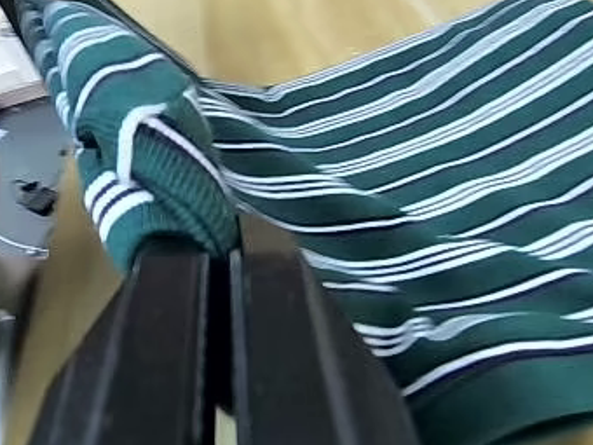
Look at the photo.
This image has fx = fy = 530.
**Which has the larger distance to the camera, the cloth seen at 156,171 or the point at 583,68?**
It's the point at 583,68.

**From where this photo was taken, how far away is the point at 245,241?**
About 0.081 m.

